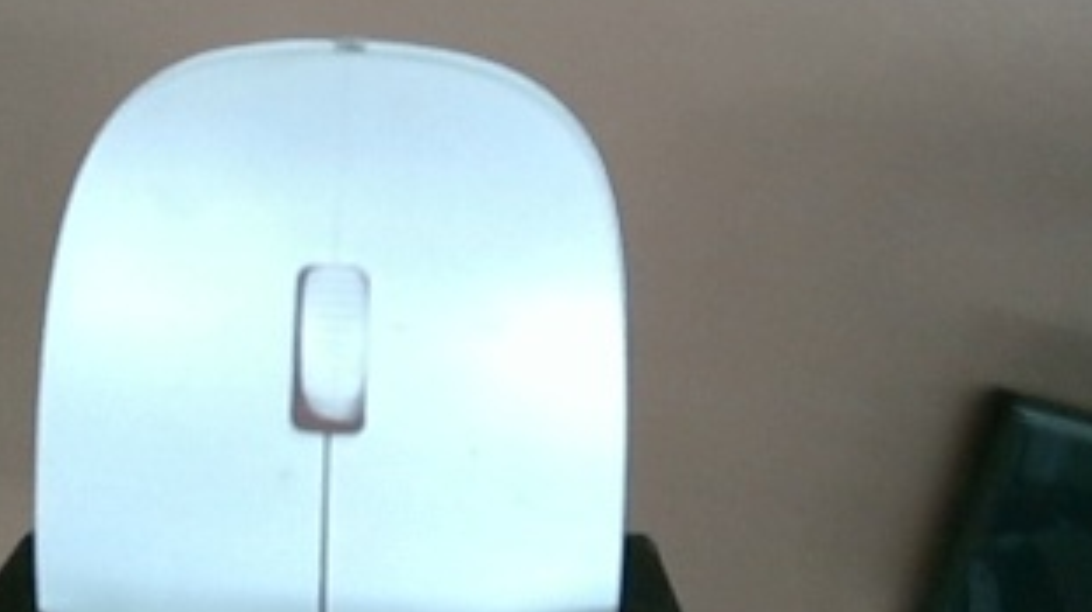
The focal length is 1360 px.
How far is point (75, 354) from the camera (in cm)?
11.9
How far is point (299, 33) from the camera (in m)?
0.330
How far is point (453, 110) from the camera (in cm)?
12.0
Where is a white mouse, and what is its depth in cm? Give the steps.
Location: (334, 372)
Edges: (36, 500), (621, 500)
Apparent span = 621 - 36 = 585 px
True span ≈ 5.2 cm
Depth = focal length * true span / apparent span = 1360 * 5.2 / 585 = 12.1 cm
